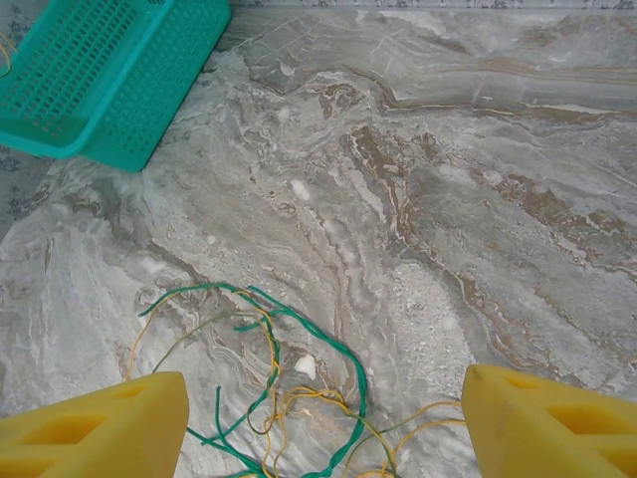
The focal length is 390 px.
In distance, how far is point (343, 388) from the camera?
0.322 m

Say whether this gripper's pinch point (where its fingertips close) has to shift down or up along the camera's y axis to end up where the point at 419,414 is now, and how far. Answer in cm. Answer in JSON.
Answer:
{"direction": "down", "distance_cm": 9.9}

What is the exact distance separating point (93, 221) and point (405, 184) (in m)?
0.409

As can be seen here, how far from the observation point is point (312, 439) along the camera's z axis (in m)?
0.316

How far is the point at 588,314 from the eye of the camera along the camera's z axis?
28.1 centimetres

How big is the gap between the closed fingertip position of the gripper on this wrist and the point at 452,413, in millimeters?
238

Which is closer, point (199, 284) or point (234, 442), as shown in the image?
point (234, 442)

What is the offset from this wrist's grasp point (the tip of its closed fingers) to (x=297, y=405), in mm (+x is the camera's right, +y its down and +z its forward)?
(-20, 106, 237)

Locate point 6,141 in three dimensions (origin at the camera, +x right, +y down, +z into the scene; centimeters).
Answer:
(-37.4, -11.6, 46.0)

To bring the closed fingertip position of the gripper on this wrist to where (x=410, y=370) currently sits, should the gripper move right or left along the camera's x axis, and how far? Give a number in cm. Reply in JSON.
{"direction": "right", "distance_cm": 7.1}

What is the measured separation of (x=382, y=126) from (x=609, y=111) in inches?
7.80

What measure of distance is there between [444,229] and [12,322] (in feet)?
1.774

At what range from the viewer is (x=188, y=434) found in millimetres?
355

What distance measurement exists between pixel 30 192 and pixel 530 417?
28.19 inches

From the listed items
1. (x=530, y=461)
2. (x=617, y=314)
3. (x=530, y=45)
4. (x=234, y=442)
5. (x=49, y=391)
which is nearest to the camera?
(x=530, y=461)

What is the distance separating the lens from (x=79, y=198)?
541 mm

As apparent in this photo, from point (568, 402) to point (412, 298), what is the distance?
0.861ft

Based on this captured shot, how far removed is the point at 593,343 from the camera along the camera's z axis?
27.3 cm

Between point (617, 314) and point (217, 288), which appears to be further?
point (217, 288)

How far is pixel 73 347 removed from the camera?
444 mm

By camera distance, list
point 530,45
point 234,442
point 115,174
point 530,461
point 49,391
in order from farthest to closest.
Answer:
point 115,174, point 49,391, point 530,45, point 234,442, point 530,461

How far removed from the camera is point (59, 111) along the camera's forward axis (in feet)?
1.919

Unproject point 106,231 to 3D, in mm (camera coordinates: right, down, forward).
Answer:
(-274, -10, 496)

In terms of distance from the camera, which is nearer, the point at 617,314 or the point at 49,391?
the point at 617,314

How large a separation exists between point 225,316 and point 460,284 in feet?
0.736

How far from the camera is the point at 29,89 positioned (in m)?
0.551

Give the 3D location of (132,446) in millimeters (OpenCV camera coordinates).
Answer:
(-34, 37, 70)
